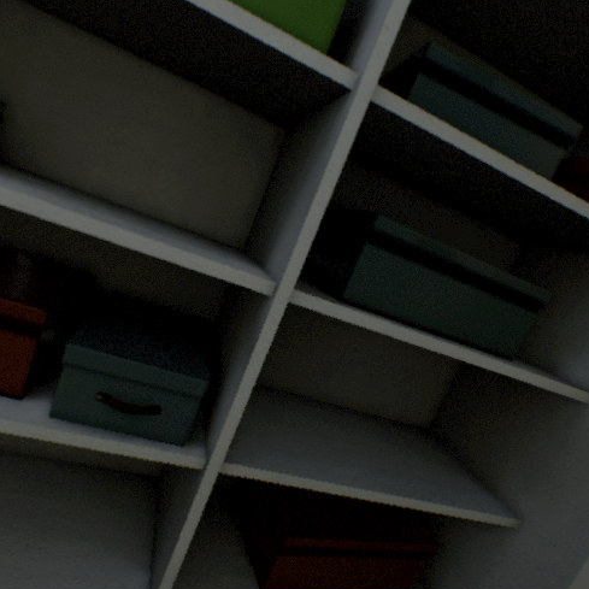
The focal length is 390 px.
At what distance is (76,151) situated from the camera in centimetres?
72

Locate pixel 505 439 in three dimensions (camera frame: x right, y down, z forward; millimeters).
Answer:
(483, 336, 917)

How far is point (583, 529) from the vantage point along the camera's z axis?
2.39 ft

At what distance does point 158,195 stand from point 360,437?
696mm

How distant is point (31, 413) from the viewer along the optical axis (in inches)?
20.6

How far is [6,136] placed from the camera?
685 mm

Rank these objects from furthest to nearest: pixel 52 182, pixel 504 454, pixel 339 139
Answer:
1. pixel 504 454
2. pixel 52 182
3. pixel 339 139

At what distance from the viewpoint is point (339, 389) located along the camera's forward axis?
1.02 meters

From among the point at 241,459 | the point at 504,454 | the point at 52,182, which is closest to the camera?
the point at 241,459

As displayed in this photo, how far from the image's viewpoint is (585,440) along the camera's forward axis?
2.54ft

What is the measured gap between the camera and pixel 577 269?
905 mm

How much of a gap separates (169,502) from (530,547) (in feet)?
2.39

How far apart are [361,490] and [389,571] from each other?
348mm

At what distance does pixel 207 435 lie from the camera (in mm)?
630

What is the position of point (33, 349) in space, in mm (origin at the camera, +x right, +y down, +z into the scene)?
(-379, 81, 529)

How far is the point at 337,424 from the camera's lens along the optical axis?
91cm

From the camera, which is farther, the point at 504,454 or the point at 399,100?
the point at 504,454

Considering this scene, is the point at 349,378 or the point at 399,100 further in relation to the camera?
the point at 349,378

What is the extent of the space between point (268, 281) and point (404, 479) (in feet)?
1.74

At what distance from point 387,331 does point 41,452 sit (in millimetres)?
826

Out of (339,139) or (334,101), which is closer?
(339,139)

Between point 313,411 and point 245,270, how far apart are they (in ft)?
1.66

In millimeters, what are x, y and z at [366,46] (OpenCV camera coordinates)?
(91, -321, 518)
